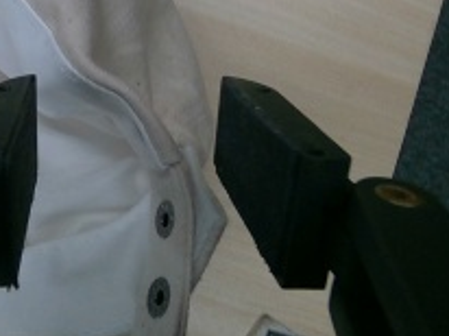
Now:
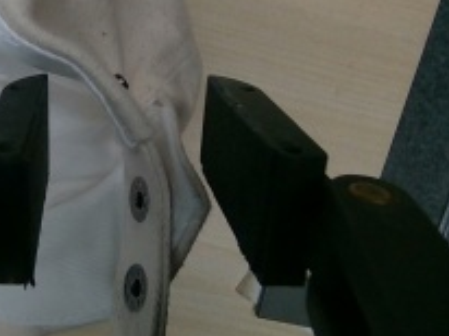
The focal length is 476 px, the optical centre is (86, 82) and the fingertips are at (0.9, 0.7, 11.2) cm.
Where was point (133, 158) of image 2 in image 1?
[161, 182]
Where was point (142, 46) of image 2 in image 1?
[167, 99]
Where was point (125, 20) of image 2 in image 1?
[153, 77]
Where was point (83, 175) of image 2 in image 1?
[112, 207]
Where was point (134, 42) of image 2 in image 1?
[160, 95]
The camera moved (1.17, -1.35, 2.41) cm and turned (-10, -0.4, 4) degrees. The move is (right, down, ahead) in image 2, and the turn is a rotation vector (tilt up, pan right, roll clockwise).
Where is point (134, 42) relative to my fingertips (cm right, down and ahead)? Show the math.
Match in image 1: (160, 95)
Lens distortion: small
With the camera's turn undone = (160, 95) rotated by (10, 0.4, -4) degrees = (162, 6)
Disparity in y = 6 − 42 = -36 px
Pixels from centre = 6 − 82 = -76 px
Depth = (focal length × move down − pixels from centre × move ahead) / disparity = (476 × (-1.35) − (-76) × 2.41) / (-36) = (-642.6 − (-183.16)) / (-36) = -459.44 / (-36) = 12.8 cm
Right of the camera = (x − centre x) × depth / focal length = (134 − 86) × 12.8 / 476 = 1.3 cm
Down from the camera = (y − centre y) × depth / focal length = (42 − 82) × 12.8 / 476 = -1.1 cm
From the fingertips = (right, down, depth) − fingertips = (1.3, -1.1, 12.8) − (0.9, 0.7, 11.2) = (0.4, -1.8, 1.6) cm
If I closed now, would that point be between the fingertips? no
